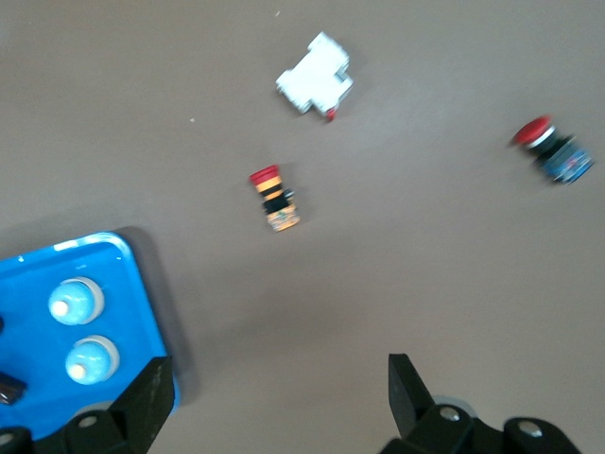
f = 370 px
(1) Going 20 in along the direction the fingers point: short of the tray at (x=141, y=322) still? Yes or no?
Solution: No
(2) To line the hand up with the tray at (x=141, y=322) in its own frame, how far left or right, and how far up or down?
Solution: 8.4 in to the left, 4.3 in down
